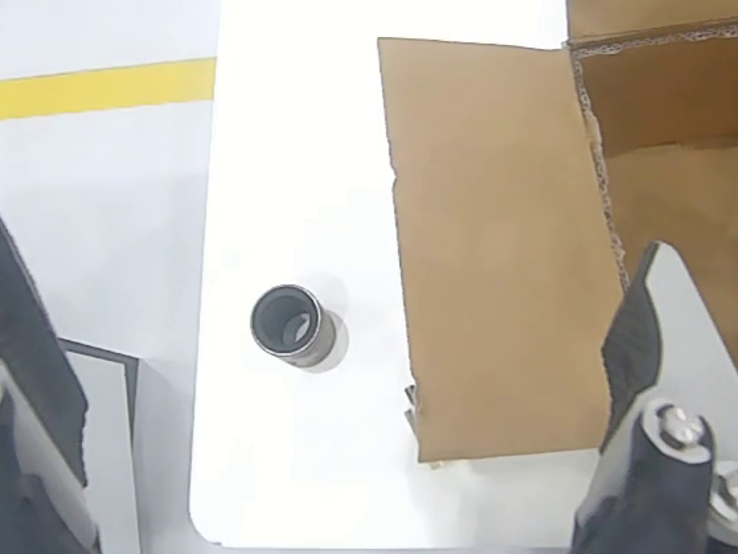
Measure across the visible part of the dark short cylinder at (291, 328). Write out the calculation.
True size ≈ 4.9 cm
Edges: (268, 353), (318, 302)
Size in pixels = √((318 − 268)² + (353 − 302)²) = 71 px
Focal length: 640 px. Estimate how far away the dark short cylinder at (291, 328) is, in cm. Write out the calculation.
Distance from the camera = focal length × true size / size in pixels = 640 × 4.9 / 71 = 44.2 cm
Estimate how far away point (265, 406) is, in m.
0.496
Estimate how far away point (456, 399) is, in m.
0.294
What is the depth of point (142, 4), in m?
1.407
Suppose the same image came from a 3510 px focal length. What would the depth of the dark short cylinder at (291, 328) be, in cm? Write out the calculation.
Distance from the camera = focal length × true size / size in pixels = 3510 × 4.9 / 71 = 242.2 cm
